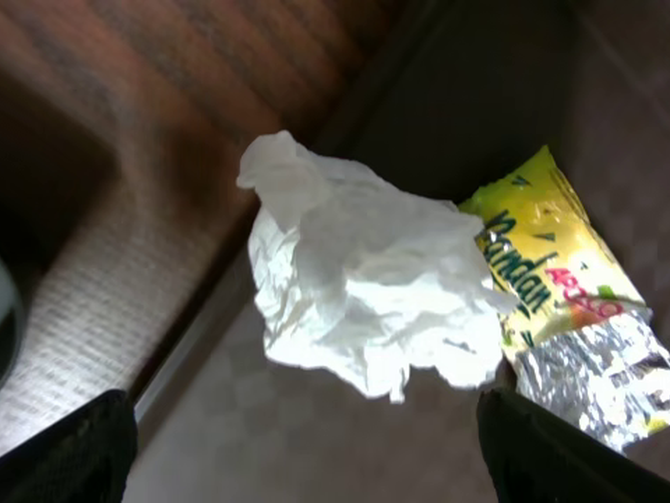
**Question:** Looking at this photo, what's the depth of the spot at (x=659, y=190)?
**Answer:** 18.7 cm

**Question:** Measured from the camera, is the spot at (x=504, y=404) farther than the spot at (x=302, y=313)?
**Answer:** no

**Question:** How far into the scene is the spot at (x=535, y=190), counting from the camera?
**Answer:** 15.4 cm

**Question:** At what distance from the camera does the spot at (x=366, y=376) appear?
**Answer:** 13.4 cm

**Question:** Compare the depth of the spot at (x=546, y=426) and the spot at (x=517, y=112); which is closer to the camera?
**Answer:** the spot at (x=546, y=426)

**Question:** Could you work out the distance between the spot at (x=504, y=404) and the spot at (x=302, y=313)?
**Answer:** 5.5 cm

